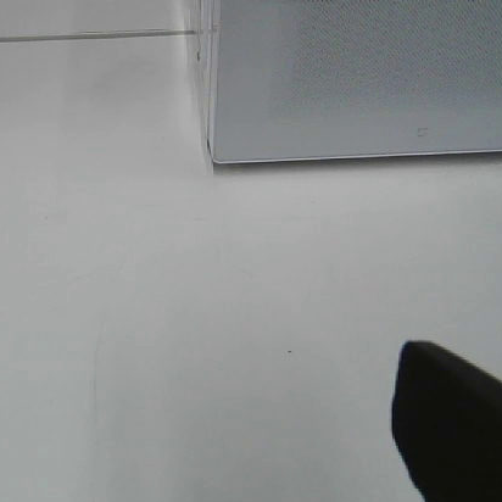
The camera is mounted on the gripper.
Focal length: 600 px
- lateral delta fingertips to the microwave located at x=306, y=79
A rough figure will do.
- right 12cm
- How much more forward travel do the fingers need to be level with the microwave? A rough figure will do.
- about 40cm
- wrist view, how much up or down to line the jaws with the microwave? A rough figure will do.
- up 4cm
